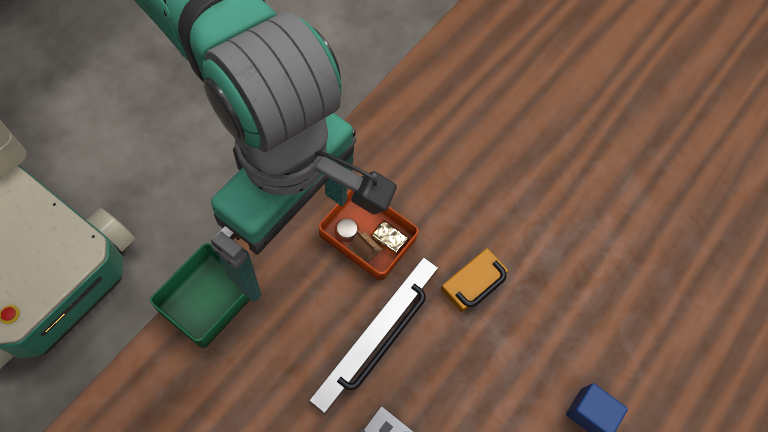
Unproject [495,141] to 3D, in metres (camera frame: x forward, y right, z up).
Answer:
(1.137, 0.195, 0.130)

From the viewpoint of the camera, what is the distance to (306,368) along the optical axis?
0.951m

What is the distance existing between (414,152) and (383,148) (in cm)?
5.4

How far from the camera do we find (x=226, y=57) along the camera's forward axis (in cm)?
39.6

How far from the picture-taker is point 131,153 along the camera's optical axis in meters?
2.021

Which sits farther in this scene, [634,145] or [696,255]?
[634,145]

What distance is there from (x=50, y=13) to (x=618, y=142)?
196.4cm

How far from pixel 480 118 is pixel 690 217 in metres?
0.394

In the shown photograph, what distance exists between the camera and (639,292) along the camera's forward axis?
1040 mm

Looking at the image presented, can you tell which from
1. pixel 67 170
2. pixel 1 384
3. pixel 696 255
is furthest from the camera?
pixel 67 170

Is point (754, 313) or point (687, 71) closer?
point (754, 313)

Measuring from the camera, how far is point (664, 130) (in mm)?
1173

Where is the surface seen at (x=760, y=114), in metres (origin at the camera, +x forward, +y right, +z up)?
(1.204, 0.698, 0.188)

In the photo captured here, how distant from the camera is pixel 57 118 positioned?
205.2 cm

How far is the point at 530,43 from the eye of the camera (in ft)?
4.045

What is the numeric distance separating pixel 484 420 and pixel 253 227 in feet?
1.887

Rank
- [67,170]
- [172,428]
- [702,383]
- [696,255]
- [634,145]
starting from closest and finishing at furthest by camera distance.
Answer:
[172,428] < [702,383] < [696,255] < [634,145] < [67,170]

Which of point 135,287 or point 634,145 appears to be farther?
point 135,287

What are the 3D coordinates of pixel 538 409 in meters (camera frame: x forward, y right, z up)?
(0.952, 0.226, -0.283)

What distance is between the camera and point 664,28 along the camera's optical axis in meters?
1.273

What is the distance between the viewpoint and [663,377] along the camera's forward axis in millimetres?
985

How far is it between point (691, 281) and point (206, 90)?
0.902 m

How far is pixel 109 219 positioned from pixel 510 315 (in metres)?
1.237
